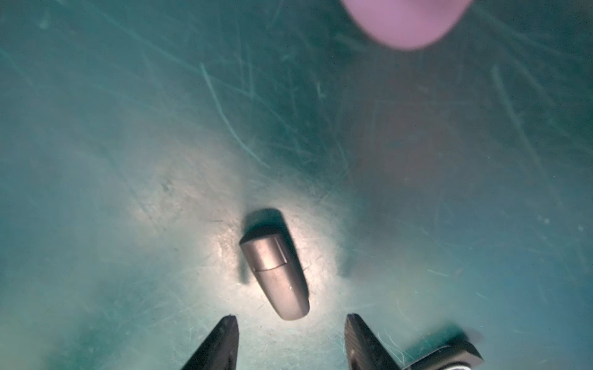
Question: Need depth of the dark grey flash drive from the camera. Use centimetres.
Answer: 8.9 cm

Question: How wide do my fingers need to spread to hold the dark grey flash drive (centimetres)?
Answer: 2.0 cm

